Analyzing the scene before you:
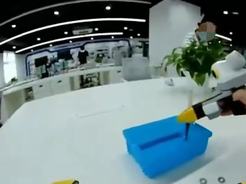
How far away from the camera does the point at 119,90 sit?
944mm

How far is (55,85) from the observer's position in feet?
8.115

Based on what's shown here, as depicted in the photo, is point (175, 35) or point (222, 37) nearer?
point (175, 35)

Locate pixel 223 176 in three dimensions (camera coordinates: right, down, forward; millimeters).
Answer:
(181, 156, 181)

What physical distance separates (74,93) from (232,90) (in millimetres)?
954

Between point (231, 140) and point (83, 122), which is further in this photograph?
point (83, 122)

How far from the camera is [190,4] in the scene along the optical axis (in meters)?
2.776

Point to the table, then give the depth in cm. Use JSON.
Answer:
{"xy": [104, 161], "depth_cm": 28.5}

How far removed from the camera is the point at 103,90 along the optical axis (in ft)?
3.242

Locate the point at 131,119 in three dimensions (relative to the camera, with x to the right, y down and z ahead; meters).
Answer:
(0.027, 0.096, 0.483)

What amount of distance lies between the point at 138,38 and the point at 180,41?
8.883ft

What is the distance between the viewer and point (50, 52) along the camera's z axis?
16.214 feet

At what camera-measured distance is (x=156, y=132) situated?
332mm

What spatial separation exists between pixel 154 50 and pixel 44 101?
123.33 inches

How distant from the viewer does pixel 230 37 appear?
3.666 metres

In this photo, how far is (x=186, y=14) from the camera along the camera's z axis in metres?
2.820

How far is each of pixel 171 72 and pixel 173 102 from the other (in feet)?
7.070

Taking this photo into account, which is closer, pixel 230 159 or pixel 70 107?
pixel 230 159
